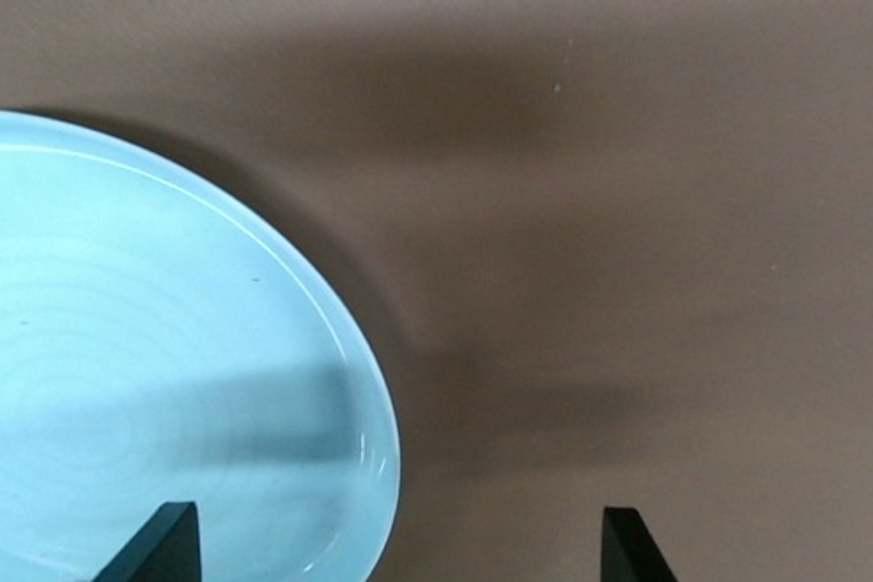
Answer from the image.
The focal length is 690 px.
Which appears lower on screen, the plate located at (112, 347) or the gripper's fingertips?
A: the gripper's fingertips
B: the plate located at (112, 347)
A
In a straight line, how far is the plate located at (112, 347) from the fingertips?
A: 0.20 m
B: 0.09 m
B
